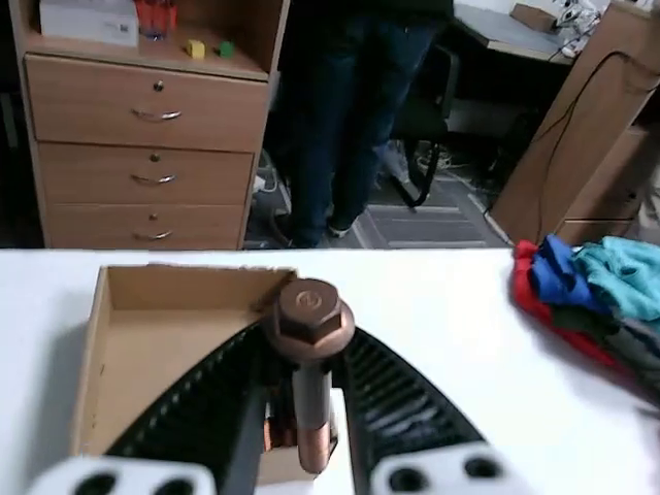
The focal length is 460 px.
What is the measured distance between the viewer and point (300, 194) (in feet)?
5.135

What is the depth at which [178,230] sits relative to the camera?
139.1 cm

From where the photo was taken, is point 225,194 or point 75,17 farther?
point 225,194

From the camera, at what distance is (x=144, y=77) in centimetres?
109.2

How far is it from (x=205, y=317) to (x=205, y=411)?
0.336 meters

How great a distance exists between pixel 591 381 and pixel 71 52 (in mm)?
1141

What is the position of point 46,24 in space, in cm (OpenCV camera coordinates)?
(-62.5, -49.1, 102.3)

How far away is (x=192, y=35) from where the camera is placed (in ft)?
4.175

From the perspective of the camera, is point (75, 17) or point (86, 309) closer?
point (86, 309)

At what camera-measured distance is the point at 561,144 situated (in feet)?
6.495

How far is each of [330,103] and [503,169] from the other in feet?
5.526

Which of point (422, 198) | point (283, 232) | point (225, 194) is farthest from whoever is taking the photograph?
point (422, 198)

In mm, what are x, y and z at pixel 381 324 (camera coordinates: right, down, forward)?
(49, 76, 457)

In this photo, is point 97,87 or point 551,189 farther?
point 551,189

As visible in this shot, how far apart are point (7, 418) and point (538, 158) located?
219.9 cm

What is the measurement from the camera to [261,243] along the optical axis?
1713mm

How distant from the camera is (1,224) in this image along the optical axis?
141.9 centimetres

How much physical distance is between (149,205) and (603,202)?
1.777 m

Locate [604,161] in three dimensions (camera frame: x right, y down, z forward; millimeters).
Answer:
(1050, -329, 1791)

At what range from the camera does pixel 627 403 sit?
45.4 cm

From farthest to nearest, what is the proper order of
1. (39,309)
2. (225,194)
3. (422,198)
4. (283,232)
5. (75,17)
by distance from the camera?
(422,198) → (283,232) → (225,194) → (75,17) → (39,309)

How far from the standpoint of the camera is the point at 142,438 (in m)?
0.083

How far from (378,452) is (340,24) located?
4.203 feet
